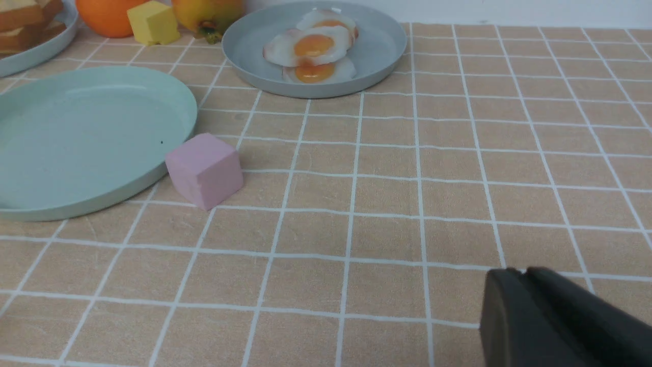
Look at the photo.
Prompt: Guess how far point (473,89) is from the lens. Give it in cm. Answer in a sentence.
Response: Its depth is about 46.8cm.

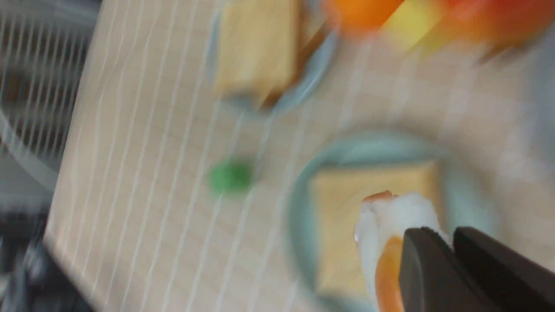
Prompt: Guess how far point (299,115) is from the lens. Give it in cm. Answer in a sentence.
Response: Its depth is about 42.4cm.

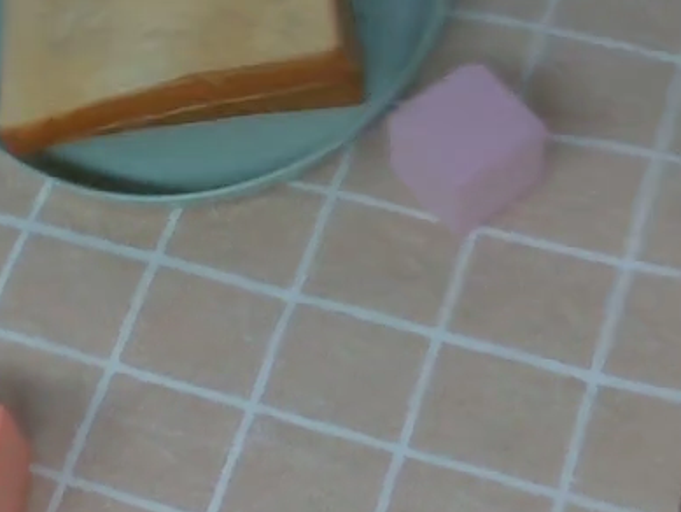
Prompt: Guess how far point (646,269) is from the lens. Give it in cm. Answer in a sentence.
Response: Its depth is about 52.8cm.

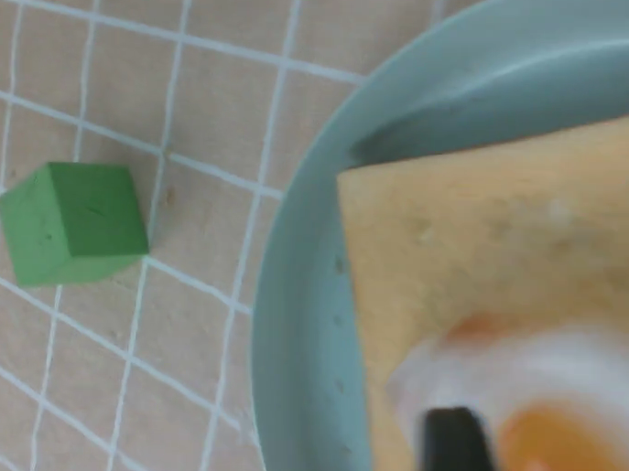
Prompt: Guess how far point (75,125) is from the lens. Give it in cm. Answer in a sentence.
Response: Its depth is about 32.5cm.

